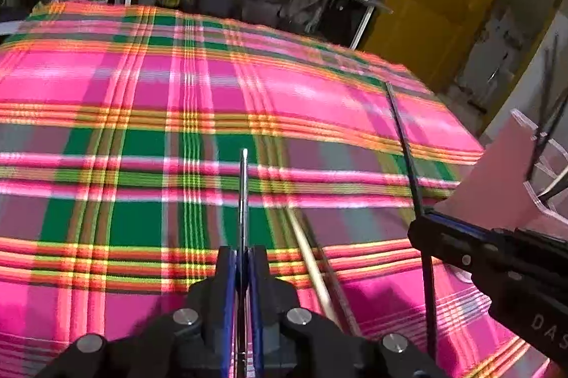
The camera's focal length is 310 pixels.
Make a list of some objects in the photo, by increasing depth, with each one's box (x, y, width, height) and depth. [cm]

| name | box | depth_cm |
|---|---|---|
| wooden chopstick | [287, 208, 55, 121] | 19.0 |
| wooden chopstick | [300, 215, 62, 122] | 20.2 |

